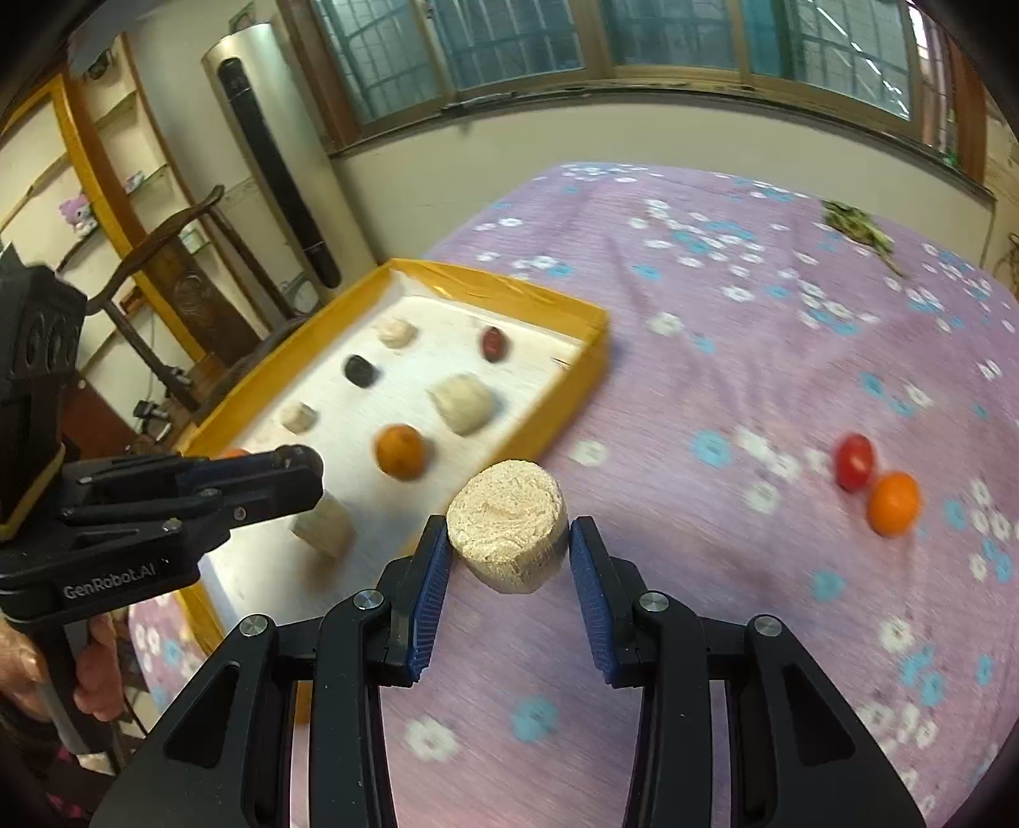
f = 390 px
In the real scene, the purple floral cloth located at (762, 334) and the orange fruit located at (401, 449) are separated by ten inches, point to point.
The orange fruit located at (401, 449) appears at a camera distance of nine inches.
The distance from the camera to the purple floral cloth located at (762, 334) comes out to nine inches.
